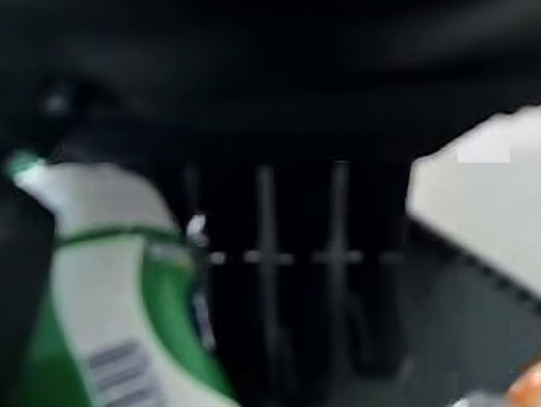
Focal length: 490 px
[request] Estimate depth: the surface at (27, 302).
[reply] Around 7.1 centimeters
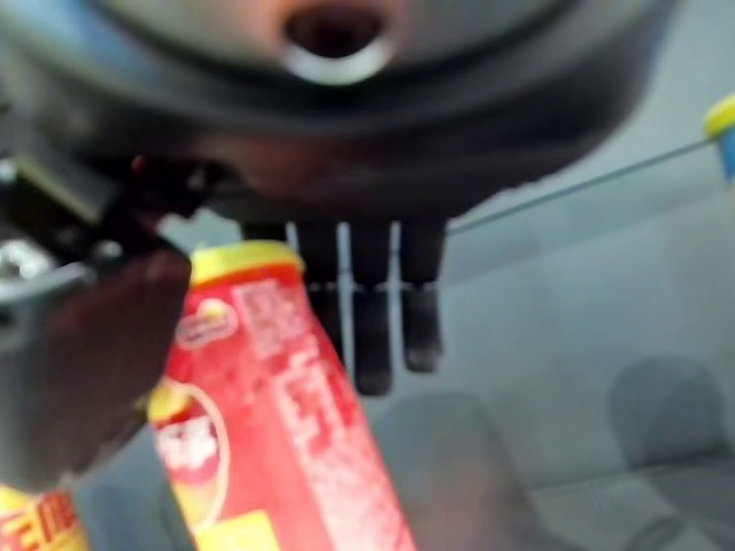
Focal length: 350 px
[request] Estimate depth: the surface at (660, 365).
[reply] Around 23.8 centimeters
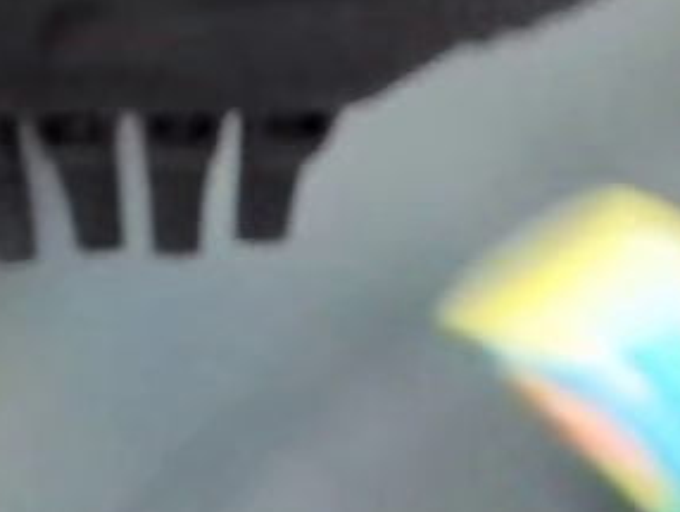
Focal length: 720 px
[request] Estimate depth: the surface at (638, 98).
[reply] Around 41.4 centimeters
